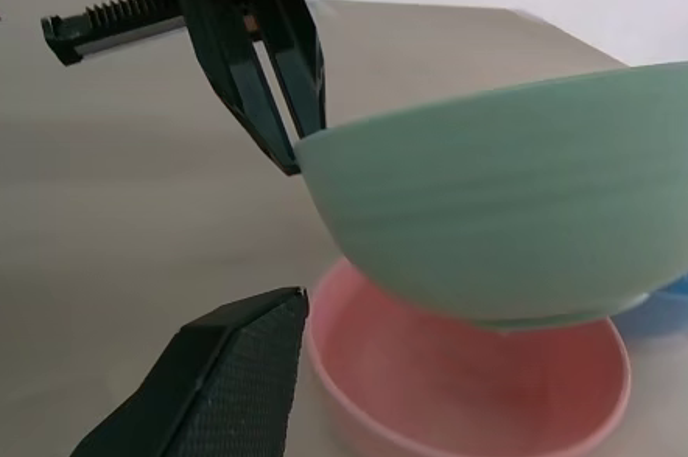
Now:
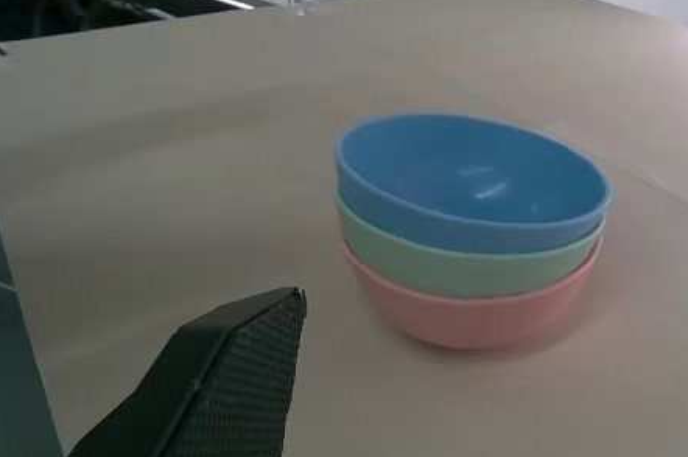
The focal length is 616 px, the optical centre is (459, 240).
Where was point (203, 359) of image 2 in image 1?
on the gripper
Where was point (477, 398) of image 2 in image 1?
out of view
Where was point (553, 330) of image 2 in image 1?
out of view
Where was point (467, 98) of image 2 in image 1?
hidden
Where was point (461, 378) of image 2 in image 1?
out of view
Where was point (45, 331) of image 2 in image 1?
out of view
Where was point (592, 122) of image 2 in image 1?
hidden
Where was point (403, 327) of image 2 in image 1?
out of view
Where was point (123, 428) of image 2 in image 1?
on the gripper
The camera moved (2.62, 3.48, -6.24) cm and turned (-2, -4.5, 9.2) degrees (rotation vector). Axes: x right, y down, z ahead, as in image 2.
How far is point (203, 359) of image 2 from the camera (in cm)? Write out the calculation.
Same point in image 1: it moves with the camera, so can't triangulate
Depth ≈ 7.1 cm
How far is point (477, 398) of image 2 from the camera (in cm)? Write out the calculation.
Same point in image 1: out of view, so can't triangulate
Depth ≈ 28.0 cm
